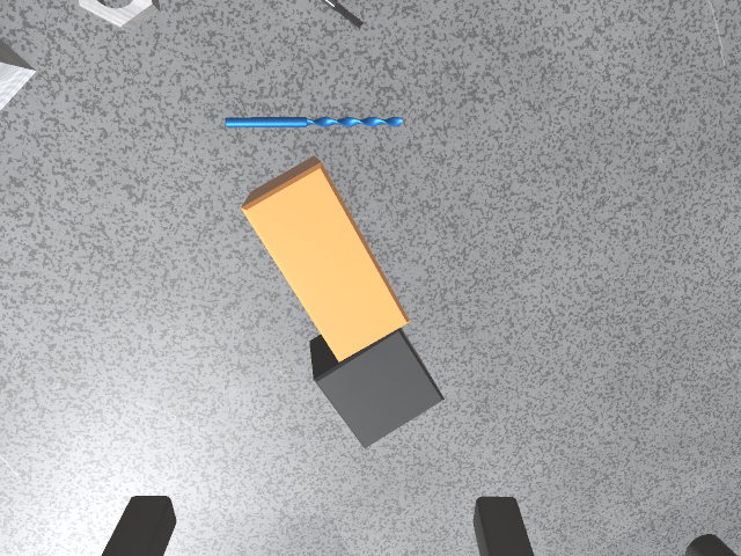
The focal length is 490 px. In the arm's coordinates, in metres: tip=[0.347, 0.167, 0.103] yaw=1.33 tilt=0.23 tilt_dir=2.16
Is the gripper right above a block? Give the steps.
Block: at (375, 385)
Spot straight below the gripper: (309, 357)
Error right in the image: about 0.020 m
Error up in the image: about 0.004 m
Image right, in the arm's axes = (cos(yaw), sin(yaw)) = (cos(1.33), sin(1.33)) = (0.238, 0.971)
Image up, in the arm's axes = (-sin(yaw), cos(yaw)) = (-0.971, 0.238)
Move = error right * image right + error up * image up = 0.020 * (0.238, 0.971) + 0.004 * (-0.971, 0.238) = (0.001, 0.020) m
Goal = tip + move = (0.347, 0.167) + (0.001, 0.020) = (0.348, 0.187) m
Length of the move = sqrt(0.001^2 + 0.020^2) = 0.02002 m
Lined up (within 0.02 m)? 0.02002 >= 0.02, so no
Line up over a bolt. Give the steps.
Bolt: at (343, 12)
Spot straight below the gripper: (309, 357)
Error right in the image: about 0.013 m
Error up in the image: about 0.119 m
Image right, in the arm's axes = (cos(yaw), sin(yaw)) = (cos(1.33), sin(1.33)) = (0.238, 0.971)
Image up, in the arm's axes = (-sin(yaw), cos(yaw)) = (-0.971, 0.238)
Move = error right * image right + error up * image up = 0.013 * (0.238, 0.971) + 0.119 * (-0.971, 0.238) = (-0.112, 0.041) m
Goal = tip + move = (0.347, 0.167) + (-0.112, 0.041) = (0.235, 0.208) m
Length of the move = sqrt((-0.112)^2 + 0.041^2) = 0.119 m
Lined up to begin with (within 0.02 m)? 0.119 >= 0.02, so no
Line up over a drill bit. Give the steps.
Drill bit: at (306, 122)
Spot straight below the gripper: (309, 357)
Error right in the image: about 0.000 m
Error up in the image: about 0.087 m
Image right, in the arm's axes = (cos(yaw), sin(yaw)) = (cos(1.33), sin(1.33)) = (0.238, 0.971)
Image up, in the arm's axes = (-sin(yaw), cos(yaw)) = (-0.971, 0.238)
Move = error right * image right + error up * image up = 0.000 * (0.238, 0.971) + 0.087 * (-0.971, 0.238) = (-0.084, 0.021) m
Goal = tip + move = (0.347, 0.167) + (-0.084, 0.021) = (0.263, 0.188) m
Length of the move = sqrt((-0.084)^2 + 0.021^2) = 0.087 m
Lined up to begin with (within 0.02 m)? 0.087 >= 0.02, so no
